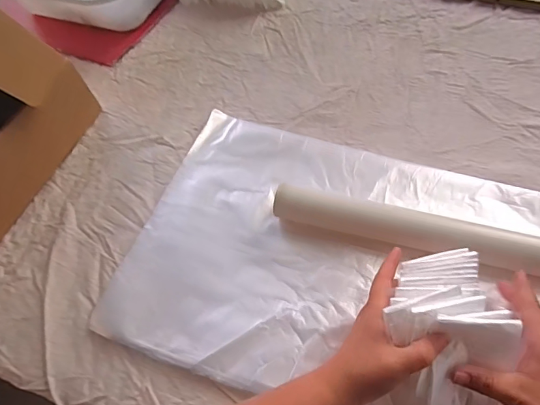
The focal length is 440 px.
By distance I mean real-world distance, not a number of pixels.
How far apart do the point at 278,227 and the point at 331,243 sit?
6.1cm

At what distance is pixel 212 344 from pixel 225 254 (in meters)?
0.10

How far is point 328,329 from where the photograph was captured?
414mm

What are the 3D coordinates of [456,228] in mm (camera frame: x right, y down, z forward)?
(199, 28, 449)

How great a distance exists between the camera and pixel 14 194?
1.768 ft

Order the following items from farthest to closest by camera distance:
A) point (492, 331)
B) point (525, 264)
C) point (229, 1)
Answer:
1. point (229, 1)
2. point (525, 264)
3. point (492, 331)

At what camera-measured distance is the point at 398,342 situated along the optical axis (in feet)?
1.06

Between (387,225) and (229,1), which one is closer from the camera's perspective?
(387,225)

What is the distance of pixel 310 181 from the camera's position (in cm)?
51.3

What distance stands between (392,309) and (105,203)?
37.7 centimetres

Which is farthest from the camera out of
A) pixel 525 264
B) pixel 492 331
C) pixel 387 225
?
pixel 387 225

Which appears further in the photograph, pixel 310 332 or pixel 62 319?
pixel 62 319

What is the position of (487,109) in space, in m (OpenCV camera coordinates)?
(0.282, -0.119, 0.556)

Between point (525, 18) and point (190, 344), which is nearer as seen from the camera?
point (190, 344)

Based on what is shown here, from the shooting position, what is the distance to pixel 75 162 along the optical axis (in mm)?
595

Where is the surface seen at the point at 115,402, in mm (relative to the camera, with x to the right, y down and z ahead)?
(-146, 194, 425)

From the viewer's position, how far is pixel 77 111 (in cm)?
59.2

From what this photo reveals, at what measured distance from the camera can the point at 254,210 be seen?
0.50 metres

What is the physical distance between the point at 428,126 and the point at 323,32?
23.1 cm

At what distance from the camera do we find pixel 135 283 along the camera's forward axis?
0.47 m

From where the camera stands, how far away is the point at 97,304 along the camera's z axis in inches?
18.61

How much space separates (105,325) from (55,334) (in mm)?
57

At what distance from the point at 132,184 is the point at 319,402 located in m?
0.36
